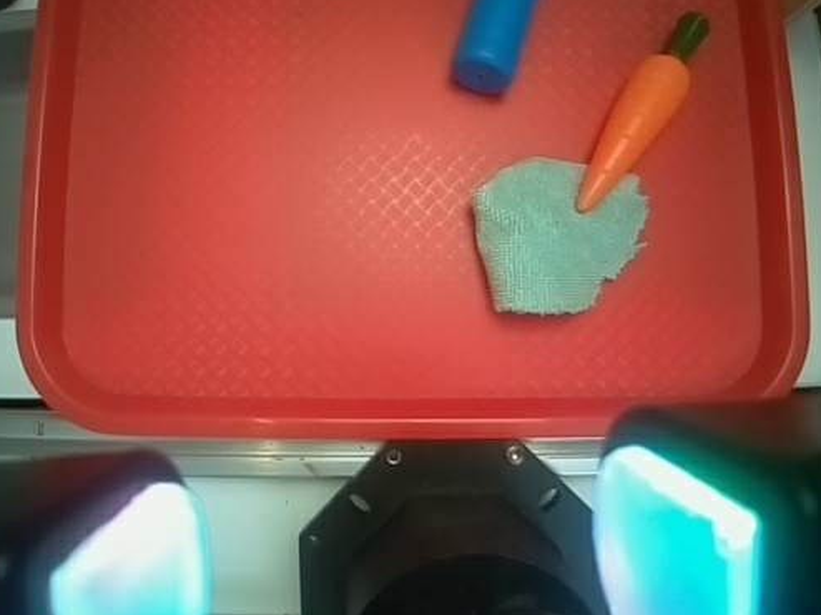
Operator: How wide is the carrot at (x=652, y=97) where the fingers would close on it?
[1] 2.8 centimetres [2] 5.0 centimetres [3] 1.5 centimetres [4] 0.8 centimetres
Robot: [1] 2.8 centimetres
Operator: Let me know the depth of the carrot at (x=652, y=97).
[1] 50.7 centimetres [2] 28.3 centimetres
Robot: [2] 28.3 centimetres
